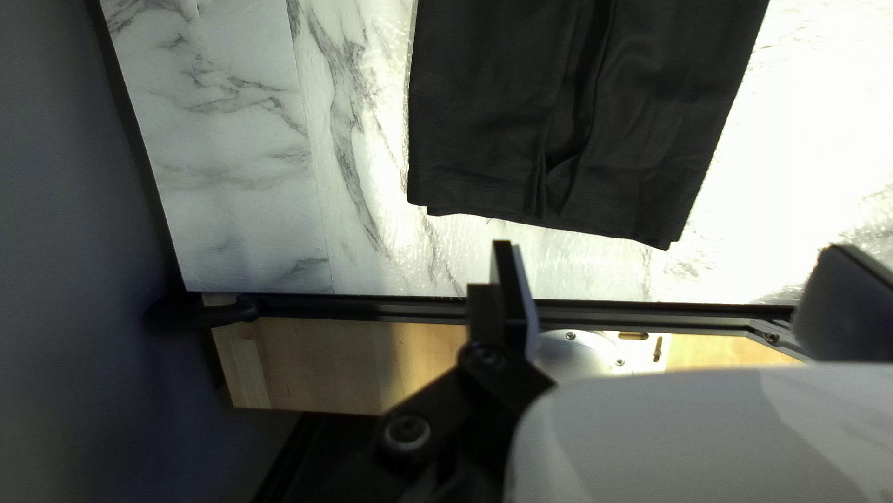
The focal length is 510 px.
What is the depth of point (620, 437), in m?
0.072
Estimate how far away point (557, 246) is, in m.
0.452
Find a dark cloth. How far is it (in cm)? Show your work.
Pixel: (572, 91)
Edge pixels: (409, 122), (723, 124)
Span in pixels = √((723 − 409)² + (124 − 122)²) = 314 px
True span ≈ 23.7 cm
Depth = focal length × true span / span in pixels = 510 × 23.7 / 314 = 38.5 cm
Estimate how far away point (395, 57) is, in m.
0.400
